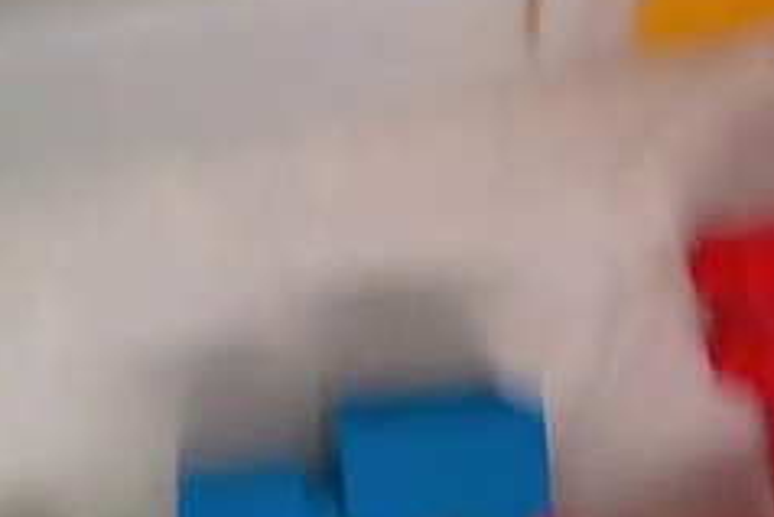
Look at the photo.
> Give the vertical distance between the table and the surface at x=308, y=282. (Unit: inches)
Its height is 0.0 inches.
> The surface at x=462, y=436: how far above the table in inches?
It's 1.2 inches up.
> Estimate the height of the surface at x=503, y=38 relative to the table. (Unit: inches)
Its height is 1.4 inches.
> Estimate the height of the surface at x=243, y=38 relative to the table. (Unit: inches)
Its height is 1.6 inches.
